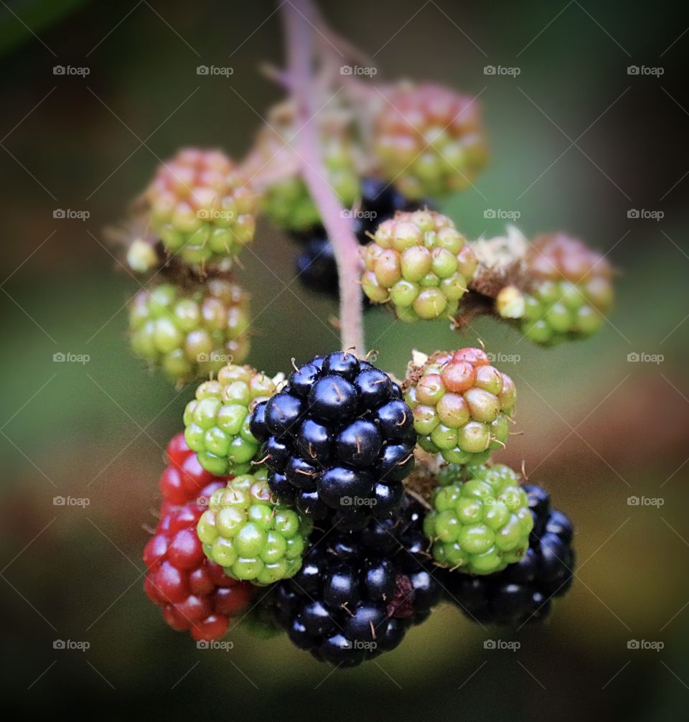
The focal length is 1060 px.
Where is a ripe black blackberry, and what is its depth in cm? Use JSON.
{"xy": [338, 441], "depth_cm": 11.3}
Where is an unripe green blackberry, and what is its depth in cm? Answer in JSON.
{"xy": [190, 327], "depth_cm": 13.7}
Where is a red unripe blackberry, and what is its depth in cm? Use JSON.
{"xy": [190, 571], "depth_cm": 12.6}
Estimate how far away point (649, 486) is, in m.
0.155
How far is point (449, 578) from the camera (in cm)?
13.0
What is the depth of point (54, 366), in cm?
15.1
